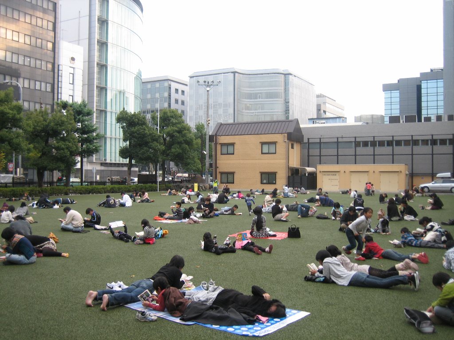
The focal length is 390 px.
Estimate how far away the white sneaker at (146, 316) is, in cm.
589.5
